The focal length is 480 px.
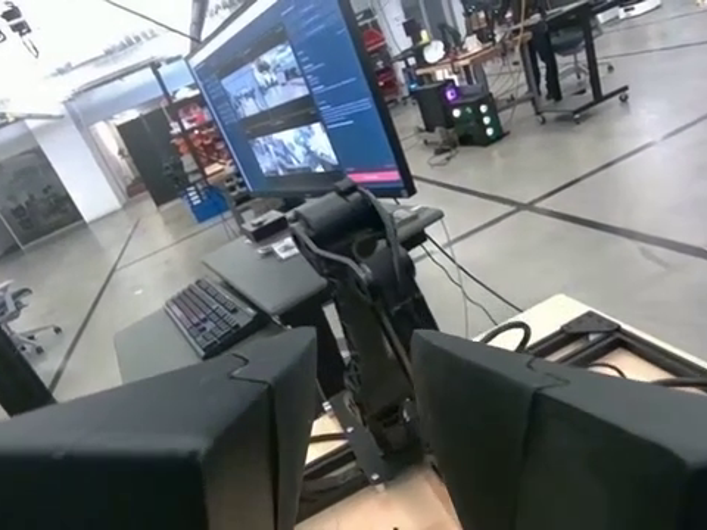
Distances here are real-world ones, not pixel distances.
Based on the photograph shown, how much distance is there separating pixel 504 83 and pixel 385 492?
205.49 inches

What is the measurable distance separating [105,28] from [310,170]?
474.5cm

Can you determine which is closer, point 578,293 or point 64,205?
point 578,293

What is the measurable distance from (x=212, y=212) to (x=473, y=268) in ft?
9.965

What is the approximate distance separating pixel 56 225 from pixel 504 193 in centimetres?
449.0

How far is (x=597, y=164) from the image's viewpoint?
135.10 inches

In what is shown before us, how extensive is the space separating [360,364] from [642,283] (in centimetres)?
210.8

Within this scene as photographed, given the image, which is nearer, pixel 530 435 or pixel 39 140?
pixel 530 435

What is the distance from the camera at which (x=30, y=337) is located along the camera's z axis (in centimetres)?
387.0

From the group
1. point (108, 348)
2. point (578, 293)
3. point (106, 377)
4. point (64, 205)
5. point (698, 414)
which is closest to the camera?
point (698, 414)

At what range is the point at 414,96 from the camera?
5.142m

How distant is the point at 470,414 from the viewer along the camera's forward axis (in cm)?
7.9

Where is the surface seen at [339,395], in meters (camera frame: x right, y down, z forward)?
(-0.026, 0.224, 0.818)

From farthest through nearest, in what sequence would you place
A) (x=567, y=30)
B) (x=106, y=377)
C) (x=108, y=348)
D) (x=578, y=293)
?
(x=567, y=30), (x=108, y=348), (x=106, y=377), (x=578, y=293)

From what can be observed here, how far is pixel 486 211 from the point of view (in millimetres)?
3406

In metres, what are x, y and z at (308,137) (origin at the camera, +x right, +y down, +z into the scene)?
(-0.094, -0.262, 0.976)

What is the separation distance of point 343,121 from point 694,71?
486.2 centimetres

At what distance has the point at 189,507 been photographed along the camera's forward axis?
37mm

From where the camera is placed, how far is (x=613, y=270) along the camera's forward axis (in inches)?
92.62

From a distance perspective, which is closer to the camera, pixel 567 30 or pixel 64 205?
pixel 567 30

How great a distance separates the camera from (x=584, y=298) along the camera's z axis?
2250 millimetres

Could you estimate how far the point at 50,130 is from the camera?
4.633 metres

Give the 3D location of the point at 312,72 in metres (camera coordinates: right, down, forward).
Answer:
(-0.074, -0.344, 0.849)
